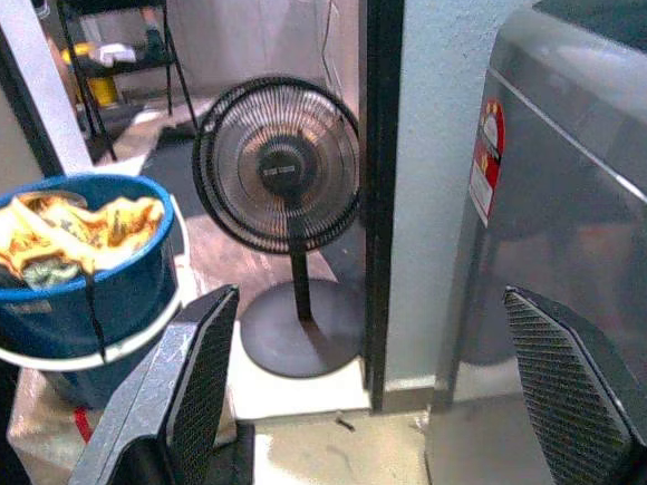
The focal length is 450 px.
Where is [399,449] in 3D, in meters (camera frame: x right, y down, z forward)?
(0.148, 0.402, 0.875)

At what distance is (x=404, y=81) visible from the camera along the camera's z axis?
0.553 meters

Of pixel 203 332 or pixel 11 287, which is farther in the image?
pixel 11 287

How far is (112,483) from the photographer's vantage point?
0.064 meters

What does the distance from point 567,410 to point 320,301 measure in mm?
1049

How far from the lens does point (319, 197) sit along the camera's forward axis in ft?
2.693

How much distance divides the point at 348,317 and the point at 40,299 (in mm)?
697

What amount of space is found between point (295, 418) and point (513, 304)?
0.881 m

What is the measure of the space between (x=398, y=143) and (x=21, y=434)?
68.2 cm

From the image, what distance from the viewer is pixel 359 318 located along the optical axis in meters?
1.075

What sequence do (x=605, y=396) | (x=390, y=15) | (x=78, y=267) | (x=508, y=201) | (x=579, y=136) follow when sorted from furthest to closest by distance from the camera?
(x=78, y=267) → (x=390, y=15) → (x=508, y=201) → (x=579, y=136) → (x=605, y=396)

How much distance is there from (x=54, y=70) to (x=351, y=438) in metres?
1.428

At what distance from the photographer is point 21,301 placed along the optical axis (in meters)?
0.498

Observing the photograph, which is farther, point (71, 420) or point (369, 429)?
point (369, 429)

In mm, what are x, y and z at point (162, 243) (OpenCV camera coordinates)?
(-210, 2, 592)

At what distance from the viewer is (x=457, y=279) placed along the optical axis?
574mm

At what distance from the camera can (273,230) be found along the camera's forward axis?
2.777 feet

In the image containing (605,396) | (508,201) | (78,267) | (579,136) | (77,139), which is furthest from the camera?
(77,139)

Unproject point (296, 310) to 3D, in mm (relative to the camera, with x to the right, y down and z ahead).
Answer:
(-67, 166, 1105)

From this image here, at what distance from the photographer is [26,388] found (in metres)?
0.726

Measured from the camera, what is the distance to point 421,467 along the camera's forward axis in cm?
84.8

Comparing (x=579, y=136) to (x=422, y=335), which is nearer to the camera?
(x=579, y=136)

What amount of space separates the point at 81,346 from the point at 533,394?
0.588 metres
